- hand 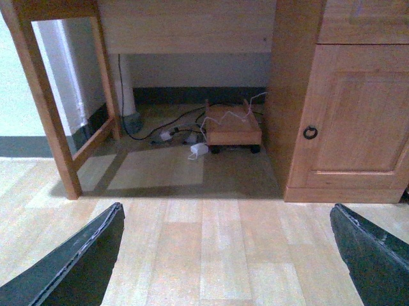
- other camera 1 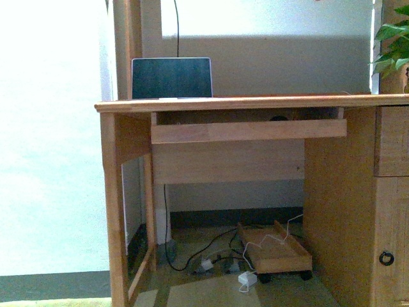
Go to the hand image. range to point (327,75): 687 millimeters.
